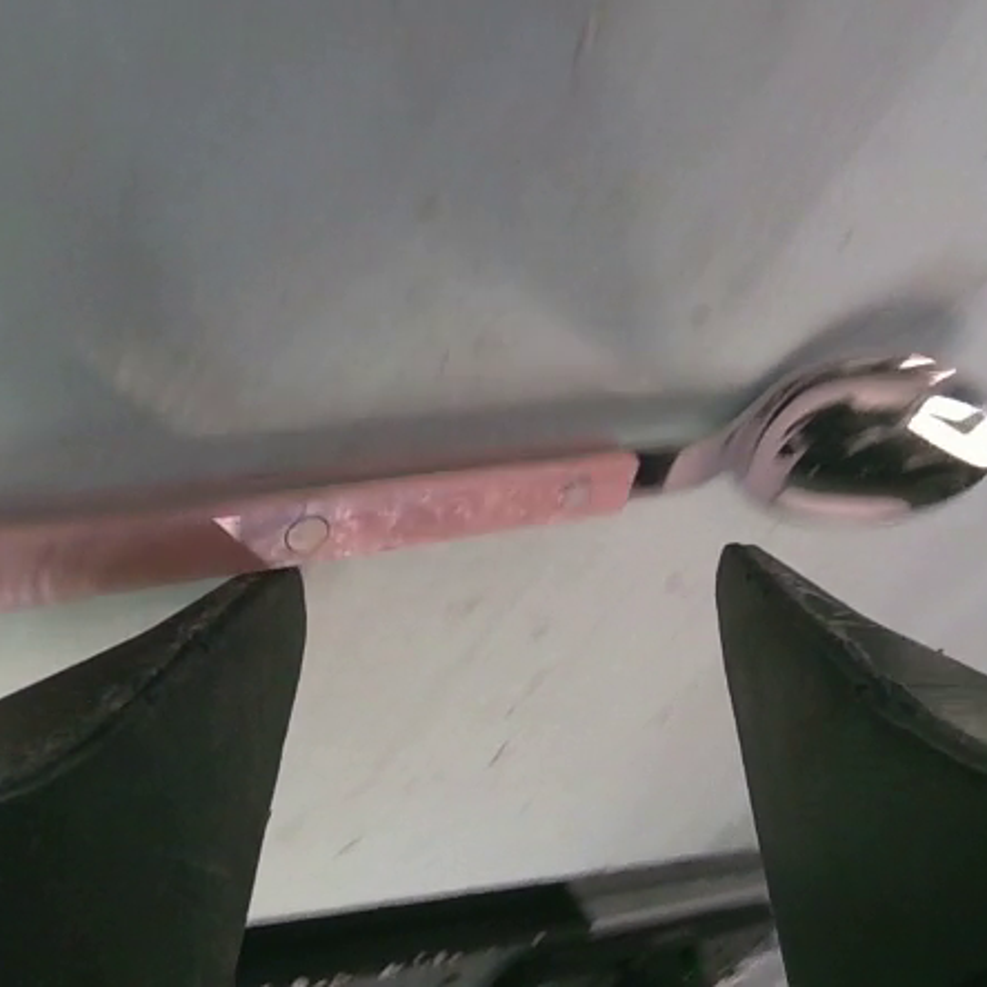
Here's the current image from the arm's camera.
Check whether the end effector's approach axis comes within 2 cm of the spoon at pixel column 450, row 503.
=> yes
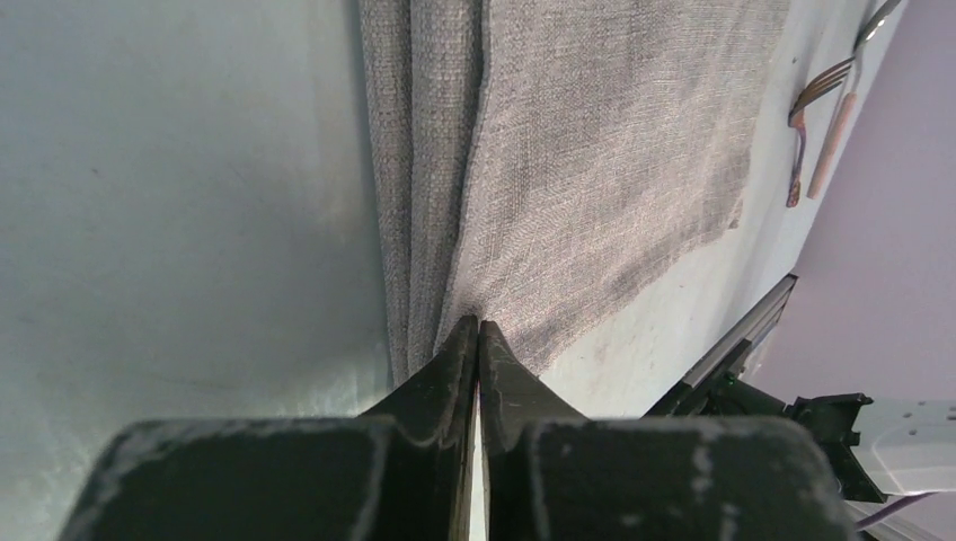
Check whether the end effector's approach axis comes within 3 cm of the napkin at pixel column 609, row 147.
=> no
